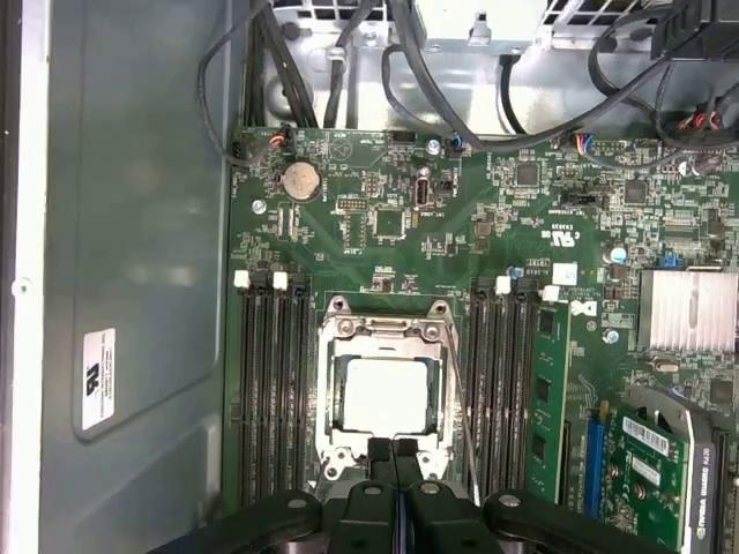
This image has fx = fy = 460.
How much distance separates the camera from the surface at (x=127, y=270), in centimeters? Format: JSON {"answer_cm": 16.0}
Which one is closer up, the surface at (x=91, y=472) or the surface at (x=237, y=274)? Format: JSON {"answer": "surface at (x=91, y=472)"}
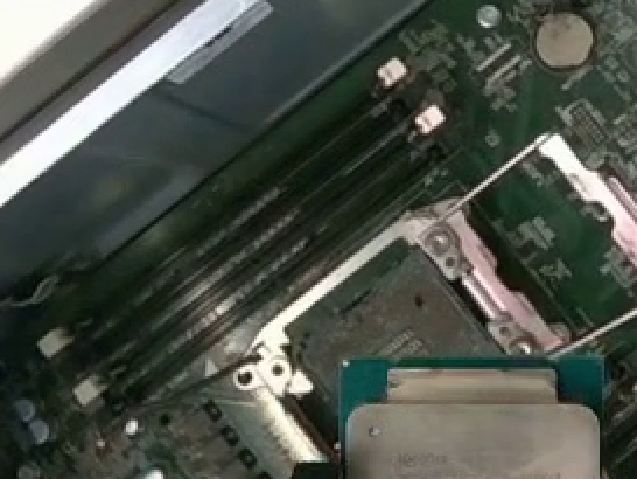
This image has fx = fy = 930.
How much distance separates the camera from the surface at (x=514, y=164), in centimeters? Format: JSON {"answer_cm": 31.8}
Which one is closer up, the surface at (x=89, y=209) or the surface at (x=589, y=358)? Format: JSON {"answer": "surface at (x=589, y=358)"}
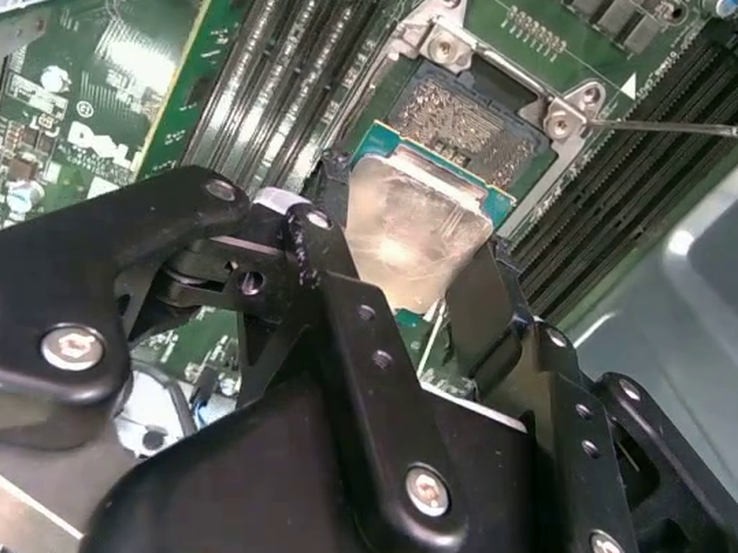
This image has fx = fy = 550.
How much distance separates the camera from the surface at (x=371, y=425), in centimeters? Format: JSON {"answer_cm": 6.7}
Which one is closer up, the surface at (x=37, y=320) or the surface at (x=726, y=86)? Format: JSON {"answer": "surface at (x=37, y=320)"}
